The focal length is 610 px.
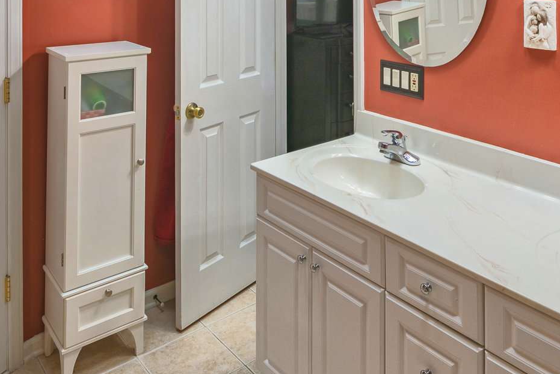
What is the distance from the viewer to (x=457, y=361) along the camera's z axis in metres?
1.49

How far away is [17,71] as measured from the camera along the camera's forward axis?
7.23 feet

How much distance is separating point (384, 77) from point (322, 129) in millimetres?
1006

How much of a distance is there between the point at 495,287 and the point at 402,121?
1045 mm

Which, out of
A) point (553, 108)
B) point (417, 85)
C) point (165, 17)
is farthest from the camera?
point (165, 17)

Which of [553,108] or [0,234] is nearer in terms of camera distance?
[553,108]

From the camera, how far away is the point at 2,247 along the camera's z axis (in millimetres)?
2304

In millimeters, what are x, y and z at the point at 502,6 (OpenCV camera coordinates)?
(702, -567, 1862)

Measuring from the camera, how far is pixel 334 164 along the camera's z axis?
2.22 meters

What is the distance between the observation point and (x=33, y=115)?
2345mm

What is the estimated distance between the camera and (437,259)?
147 centimetres

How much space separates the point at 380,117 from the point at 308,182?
588 mm

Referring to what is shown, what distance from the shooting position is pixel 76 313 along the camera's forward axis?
2.35 metres

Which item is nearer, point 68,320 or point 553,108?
point 553,108

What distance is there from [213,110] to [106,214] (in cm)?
63

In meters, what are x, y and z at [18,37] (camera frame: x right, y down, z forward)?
(-0.92, -0.53, 2.17)

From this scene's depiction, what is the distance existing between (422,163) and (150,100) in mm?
1246

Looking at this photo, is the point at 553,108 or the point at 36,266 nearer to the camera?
the point at 553,108

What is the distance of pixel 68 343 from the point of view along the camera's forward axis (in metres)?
2.35

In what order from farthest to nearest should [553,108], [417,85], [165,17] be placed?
[165,17], [417,85], [553,108]

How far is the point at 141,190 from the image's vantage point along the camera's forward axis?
96.2 inches

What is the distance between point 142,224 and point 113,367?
0.56 meters

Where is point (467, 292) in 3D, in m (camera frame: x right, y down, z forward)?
(0.43, 0.24, 1.42)
